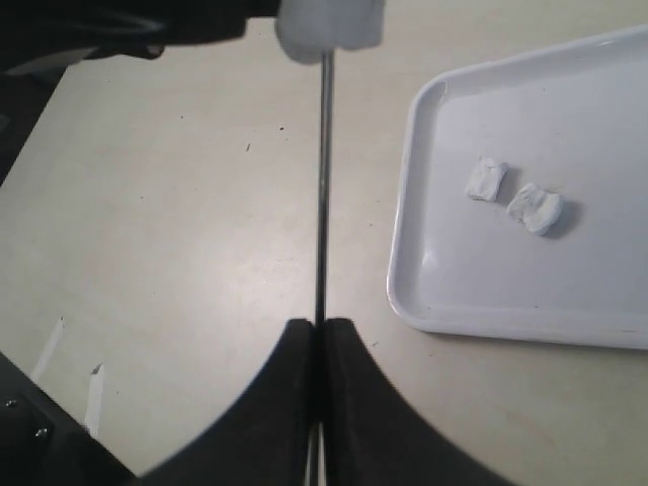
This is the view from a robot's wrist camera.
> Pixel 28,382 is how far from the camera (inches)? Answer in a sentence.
The distance from the camera to pixel 28,382 comes out to 21.1in.
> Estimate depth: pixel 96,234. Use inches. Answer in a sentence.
Pixel 96,234 is at a depth of 23.3in.
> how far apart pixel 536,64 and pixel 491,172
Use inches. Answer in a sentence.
Between pixel 536,64 and pixel 491,172, the distance is 3.2in.
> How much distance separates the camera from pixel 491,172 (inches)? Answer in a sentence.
Looking through the camera, pixel 491,172 is about 13.0in away.
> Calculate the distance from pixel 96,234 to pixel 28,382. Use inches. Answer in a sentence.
Measured in 3D, the distance from pixel 96,234 to pixel 28,382 is 6.8in.
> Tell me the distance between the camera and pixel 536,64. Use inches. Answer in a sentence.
In this image, the depth of pixel 536,64 is roughly 13.4in.
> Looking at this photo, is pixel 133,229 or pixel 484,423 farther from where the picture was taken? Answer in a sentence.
Ranking pixel 133,229 and pixel 484,423 by depth, the farther comes out as pixel 133,229.
